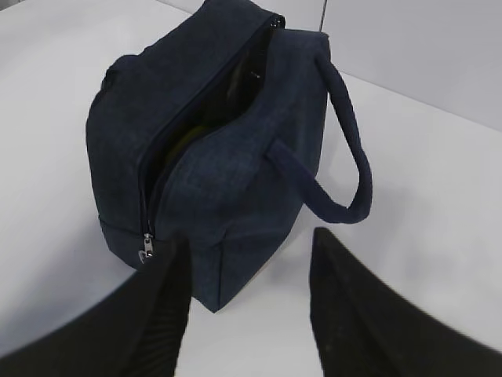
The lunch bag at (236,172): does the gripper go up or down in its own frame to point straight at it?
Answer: Down.
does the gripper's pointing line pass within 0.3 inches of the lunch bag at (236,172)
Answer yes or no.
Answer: No.
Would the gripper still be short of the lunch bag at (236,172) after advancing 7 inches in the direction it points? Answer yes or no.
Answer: No.
